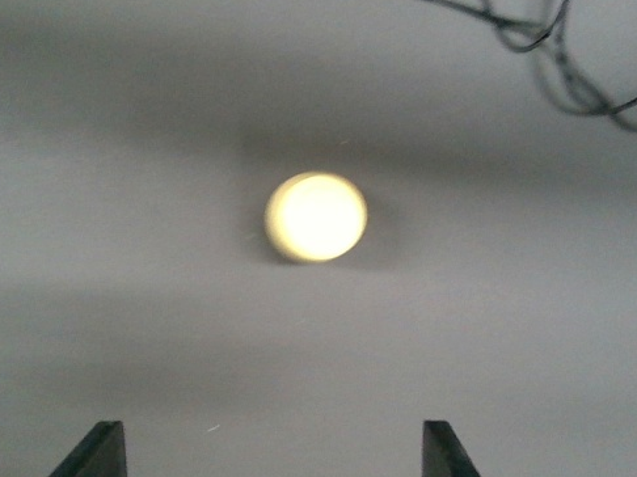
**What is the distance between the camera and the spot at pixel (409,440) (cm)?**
Roughly 44.9cm.

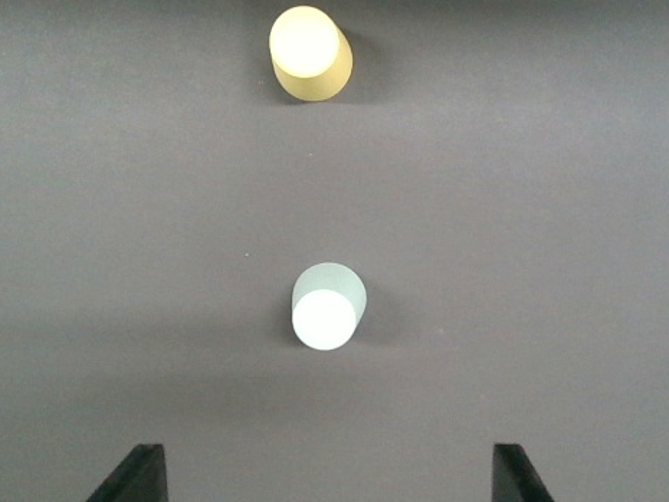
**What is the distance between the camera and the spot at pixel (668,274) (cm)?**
Roughly 55.8cm.

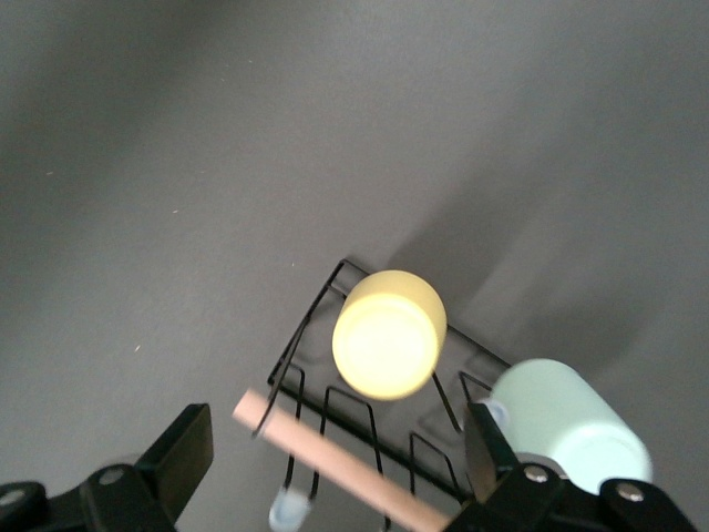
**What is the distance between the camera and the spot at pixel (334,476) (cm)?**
Roughly 20.1cm.

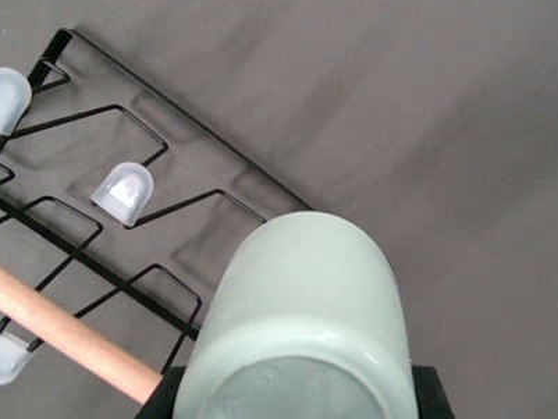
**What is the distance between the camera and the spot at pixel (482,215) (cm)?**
Roughly 38.1cm.

